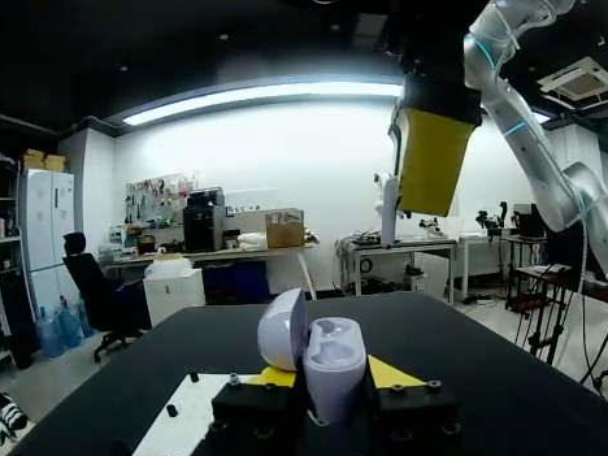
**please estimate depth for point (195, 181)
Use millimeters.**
3168 mm

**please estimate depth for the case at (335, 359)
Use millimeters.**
93 mm

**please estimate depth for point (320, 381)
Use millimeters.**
89 mm

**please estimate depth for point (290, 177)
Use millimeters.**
3143 mm

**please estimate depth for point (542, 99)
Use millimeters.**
2453 mm

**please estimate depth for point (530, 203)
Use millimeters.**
2942 mm

